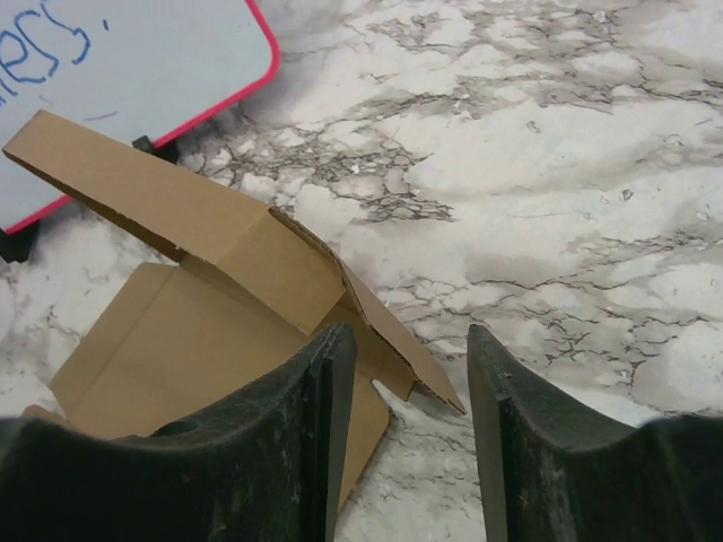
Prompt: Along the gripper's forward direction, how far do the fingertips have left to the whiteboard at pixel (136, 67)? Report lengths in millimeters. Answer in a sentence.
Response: The gripper's remaining advance to be level with the whiteboard at pixel (136, 67) is 284 millimeters.

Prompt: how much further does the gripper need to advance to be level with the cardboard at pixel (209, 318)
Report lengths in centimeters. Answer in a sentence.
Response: The fingertips would draw even with the cardboard at pixel (209, 318) after a forward move of 11 centimeters.

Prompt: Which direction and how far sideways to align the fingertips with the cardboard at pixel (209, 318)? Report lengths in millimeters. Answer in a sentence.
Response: Taken left-right from the claw, the cardboard at pixel (209, 318) is located 144 millimeters to the left.

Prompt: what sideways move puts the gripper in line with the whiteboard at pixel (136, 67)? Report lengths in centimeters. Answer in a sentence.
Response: The horizontal offset in the image from the tool tip to the whiteboard at pixel (136, 67) is 22 centimeters to the left.

